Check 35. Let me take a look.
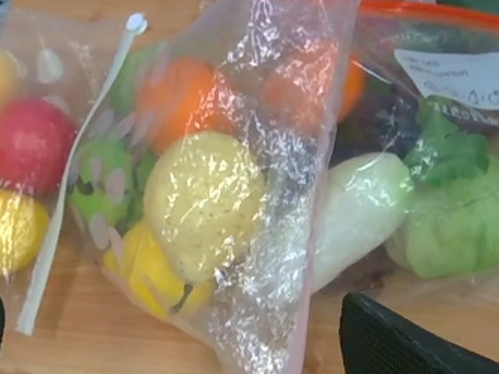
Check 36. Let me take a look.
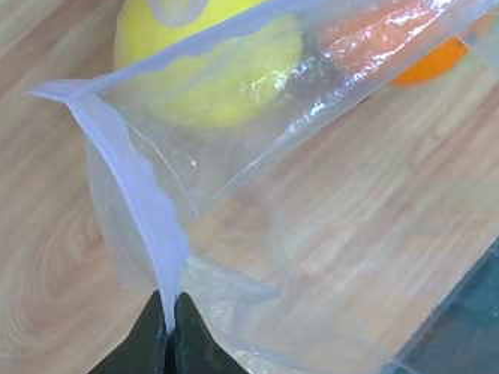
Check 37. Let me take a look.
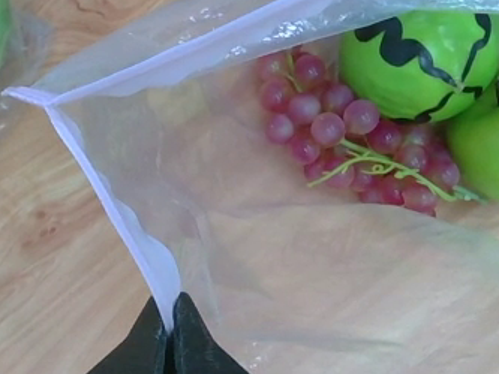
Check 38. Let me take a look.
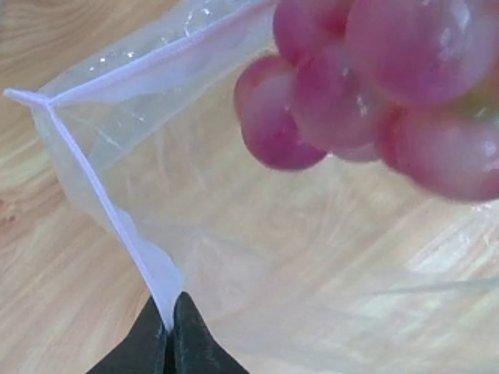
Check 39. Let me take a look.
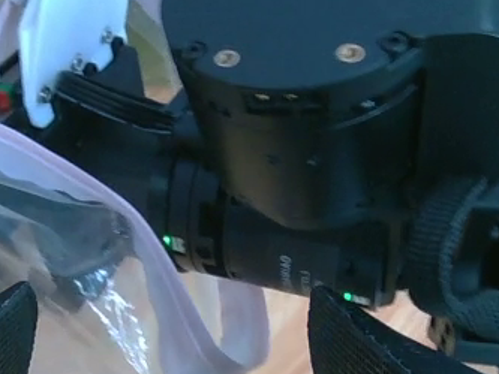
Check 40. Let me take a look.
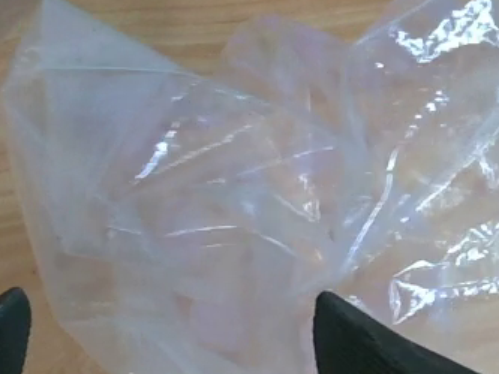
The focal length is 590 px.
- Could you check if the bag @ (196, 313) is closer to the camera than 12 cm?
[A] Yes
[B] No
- B
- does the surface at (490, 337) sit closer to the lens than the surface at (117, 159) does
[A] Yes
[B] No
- B
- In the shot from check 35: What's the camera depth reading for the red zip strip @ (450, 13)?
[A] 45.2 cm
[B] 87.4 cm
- A
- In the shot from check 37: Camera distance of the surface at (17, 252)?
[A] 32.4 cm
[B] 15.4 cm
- A
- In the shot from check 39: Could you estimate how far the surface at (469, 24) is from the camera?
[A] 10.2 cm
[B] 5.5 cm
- A
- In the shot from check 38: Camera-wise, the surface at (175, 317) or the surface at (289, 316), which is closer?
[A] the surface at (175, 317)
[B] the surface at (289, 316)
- A
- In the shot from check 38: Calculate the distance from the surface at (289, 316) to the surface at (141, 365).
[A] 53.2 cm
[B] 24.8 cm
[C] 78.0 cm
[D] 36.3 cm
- B
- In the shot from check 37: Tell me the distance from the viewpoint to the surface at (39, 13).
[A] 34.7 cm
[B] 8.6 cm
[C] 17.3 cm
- A
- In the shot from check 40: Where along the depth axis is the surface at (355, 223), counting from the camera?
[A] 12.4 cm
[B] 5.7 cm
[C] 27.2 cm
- C
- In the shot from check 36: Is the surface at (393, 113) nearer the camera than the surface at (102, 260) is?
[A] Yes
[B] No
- B
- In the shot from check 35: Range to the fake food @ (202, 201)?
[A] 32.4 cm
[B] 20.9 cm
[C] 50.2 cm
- A
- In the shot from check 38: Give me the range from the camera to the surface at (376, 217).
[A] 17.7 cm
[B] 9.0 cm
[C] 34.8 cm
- C
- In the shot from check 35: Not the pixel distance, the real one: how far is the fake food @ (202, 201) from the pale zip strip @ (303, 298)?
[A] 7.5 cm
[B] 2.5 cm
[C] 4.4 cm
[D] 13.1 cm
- A
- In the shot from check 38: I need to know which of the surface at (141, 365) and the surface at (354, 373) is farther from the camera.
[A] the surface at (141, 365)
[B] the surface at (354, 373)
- B
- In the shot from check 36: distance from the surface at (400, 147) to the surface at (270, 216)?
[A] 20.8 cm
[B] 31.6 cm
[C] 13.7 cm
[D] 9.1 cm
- D
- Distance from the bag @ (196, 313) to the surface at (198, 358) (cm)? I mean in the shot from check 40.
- 1.9 cm
